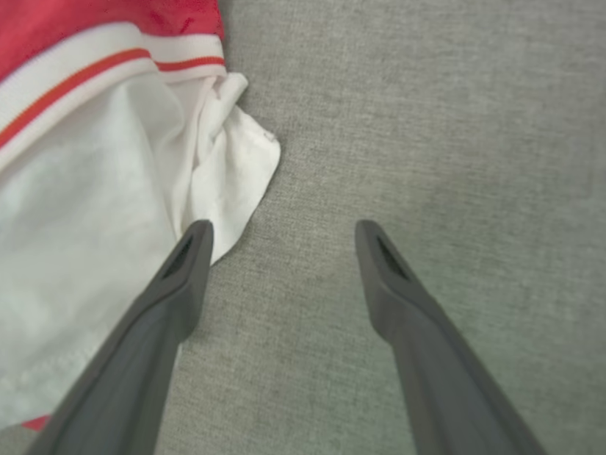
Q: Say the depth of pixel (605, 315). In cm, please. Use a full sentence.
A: The range from the camera to pixel (605, 315) is 12.1cm.
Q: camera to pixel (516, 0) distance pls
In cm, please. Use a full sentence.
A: Pixel (516, 0) sits 13.4cm from the camera.
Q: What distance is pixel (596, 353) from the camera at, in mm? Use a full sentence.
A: Seen from the camera, pixel (596, 353) lies at a depth of 121mm.
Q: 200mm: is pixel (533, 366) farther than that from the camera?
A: no
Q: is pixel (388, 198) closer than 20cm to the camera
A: yes
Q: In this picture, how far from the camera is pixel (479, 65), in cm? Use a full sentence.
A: The range from the camera to pixel (479, 65) is 13.3cm.
